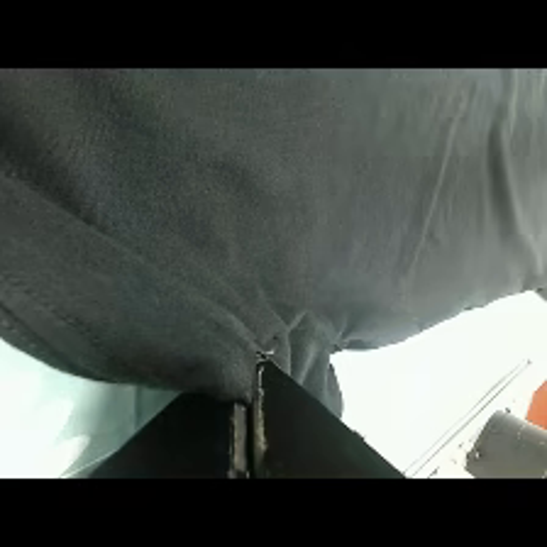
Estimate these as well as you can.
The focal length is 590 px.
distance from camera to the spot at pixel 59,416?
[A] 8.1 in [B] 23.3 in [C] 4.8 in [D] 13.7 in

A

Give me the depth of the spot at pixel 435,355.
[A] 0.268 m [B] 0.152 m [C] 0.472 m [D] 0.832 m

C

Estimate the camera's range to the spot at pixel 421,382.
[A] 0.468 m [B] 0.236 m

A

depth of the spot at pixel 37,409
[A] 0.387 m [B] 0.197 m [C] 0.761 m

B

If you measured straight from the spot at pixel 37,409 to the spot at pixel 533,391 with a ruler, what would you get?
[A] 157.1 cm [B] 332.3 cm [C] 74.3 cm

C

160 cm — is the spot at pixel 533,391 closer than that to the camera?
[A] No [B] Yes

B

